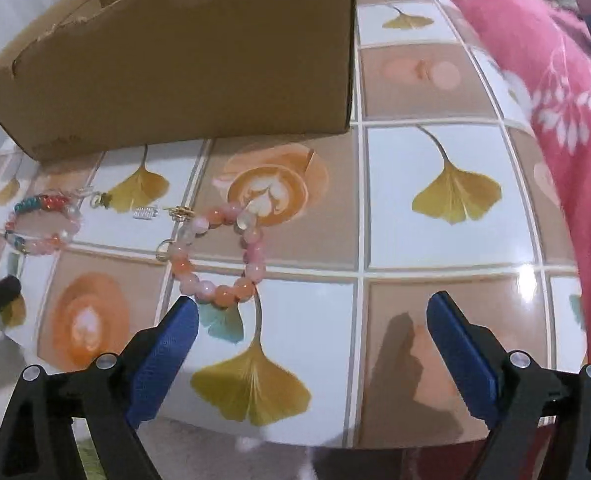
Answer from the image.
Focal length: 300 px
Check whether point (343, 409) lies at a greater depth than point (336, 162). nope
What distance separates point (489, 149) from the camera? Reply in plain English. Depth: 0.15 meters.
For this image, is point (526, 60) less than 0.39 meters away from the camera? yep
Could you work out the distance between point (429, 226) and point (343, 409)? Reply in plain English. About 0.09 meters, straight-line.
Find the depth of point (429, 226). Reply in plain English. I'd estimate 0.14 meters.
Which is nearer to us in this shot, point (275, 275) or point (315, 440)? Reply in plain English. Point (315, 440) is nearer.
